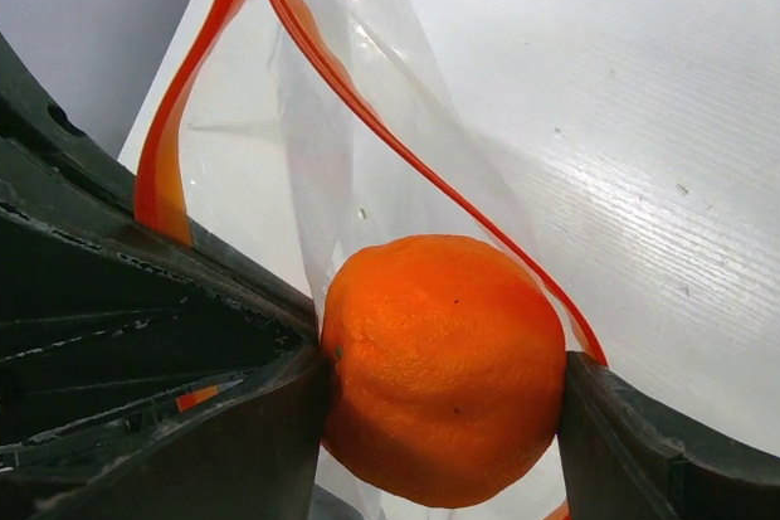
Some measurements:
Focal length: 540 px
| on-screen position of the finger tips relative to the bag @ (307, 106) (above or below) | Below. |
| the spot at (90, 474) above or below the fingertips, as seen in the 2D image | Below. |
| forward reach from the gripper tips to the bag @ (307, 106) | 0.335 m. |
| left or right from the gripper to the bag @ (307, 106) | Left. |
